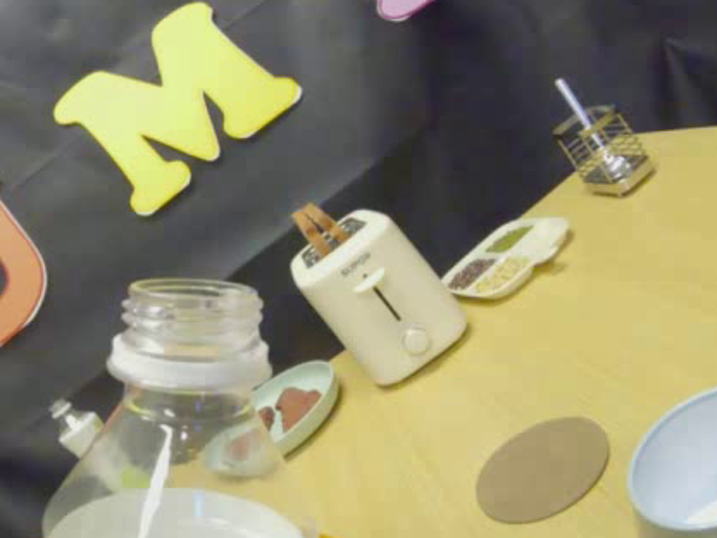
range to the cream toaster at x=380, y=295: 568 mm.
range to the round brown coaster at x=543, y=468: 336 mm.
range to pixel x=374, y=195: 858 mm.
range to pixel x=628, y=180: 646 mm.
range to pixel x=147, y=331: 103 mm.
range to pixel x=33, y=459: 742 mm.
